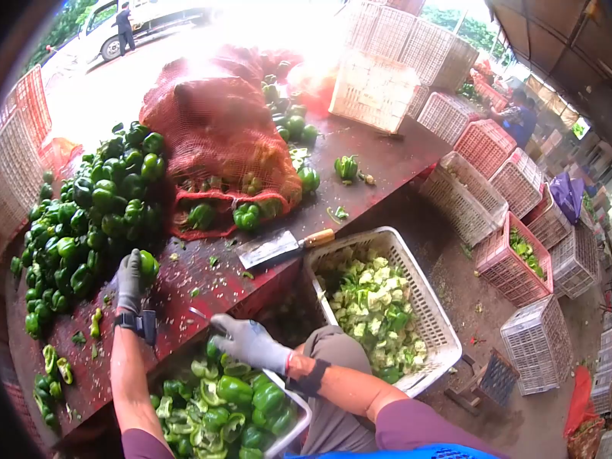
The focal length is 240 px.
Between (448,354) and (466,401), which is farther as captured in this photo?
(466,401)

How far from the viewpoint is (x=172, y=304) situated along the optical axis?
49.9 centimetres

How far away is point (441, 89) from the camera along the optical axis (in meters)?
1.25

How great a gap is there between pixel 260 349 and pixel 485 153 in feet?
5.42

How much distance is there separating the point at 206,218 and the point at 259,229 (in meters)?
0.15

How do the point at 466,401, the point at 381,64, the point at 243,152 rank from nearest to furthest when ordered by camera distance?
the point at 243,152 → the point at 466,401 → the point at 381,64

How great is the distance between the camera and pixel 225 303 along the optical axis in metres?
0.52

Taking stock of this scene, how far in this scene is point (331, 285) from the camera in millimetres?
726

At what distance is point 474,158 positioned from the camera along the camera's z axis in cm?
124.3

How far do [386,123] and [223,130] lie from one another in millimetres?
720

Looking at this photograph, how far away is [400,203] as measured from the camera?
3.808 feet

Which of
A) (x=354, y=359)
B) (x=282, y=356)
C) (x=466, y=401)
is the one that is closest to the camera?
(x=282, y=356)

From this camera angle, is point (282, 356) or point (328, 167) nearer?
point (282, 356)

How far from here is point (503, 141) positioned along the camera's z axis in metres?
1.09

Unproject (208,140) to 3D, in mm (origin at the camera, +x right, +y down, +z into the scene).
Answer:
(-271, -242, 570)

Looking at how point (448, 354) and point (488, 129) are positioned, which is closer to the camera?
point (448, 354)

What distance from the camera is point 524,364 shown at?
662 millimetres

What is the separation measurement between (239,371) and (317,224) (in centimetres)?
44.9

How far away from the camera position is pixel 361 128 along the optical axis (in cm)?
98.0

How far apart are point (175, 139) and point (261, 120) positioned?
0.25m

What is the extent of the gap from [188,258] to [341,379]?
0.48m

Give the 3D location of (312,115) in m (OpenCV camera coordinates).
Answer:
(0.019, -0.531, 1.012)

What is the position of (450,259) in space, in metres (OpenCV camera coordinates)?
(0.755, 0.149, 1.068)
